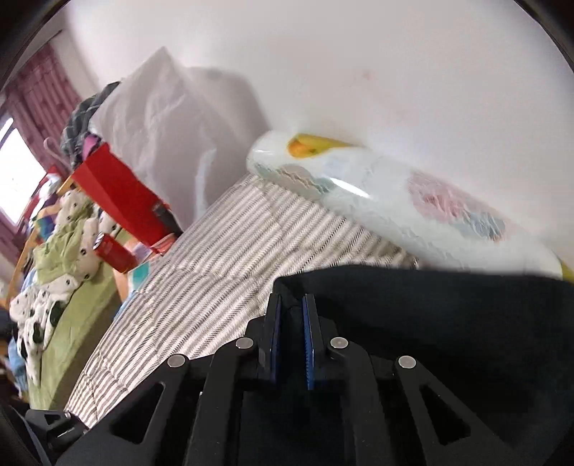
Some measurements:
The spot at pixel column 201, row 155 has a depth from the camera of 22 cm.
Straight-line distance, the spot at pixel column 222, row 100 to the spot at pixel column 201, row 155: 7 cm.
Measured from the camera, the spot at pixel column 325, row 124 is 16 cm away.
